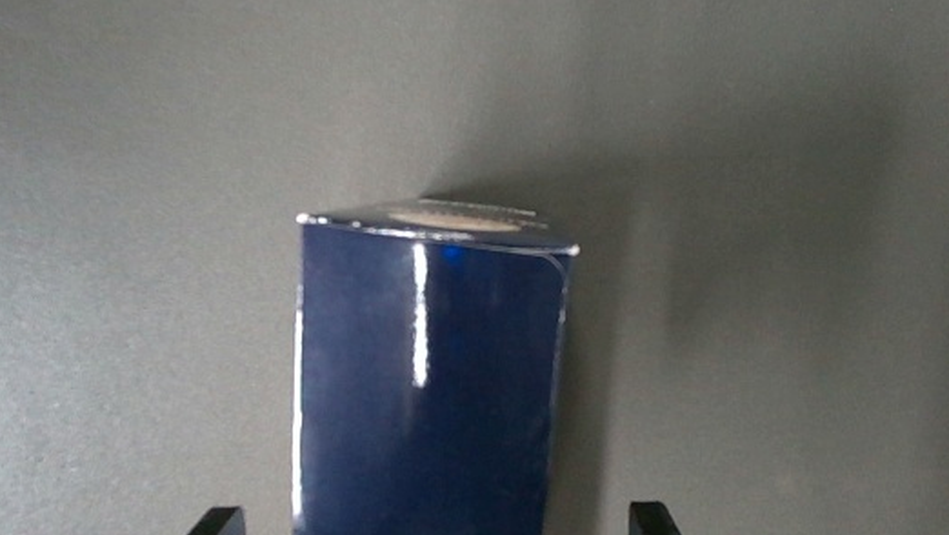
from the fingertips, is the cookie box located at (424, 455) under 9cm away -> yes
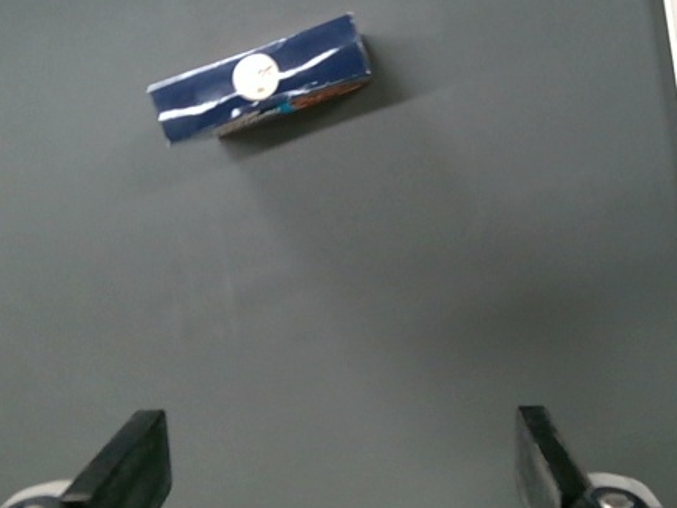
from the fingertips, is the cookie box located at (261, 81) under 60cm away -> yes
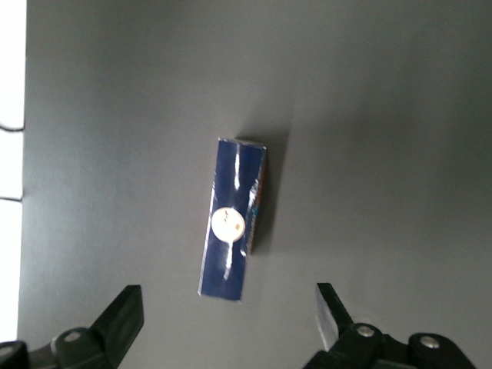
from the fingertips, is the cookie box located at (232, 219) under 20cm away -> yes
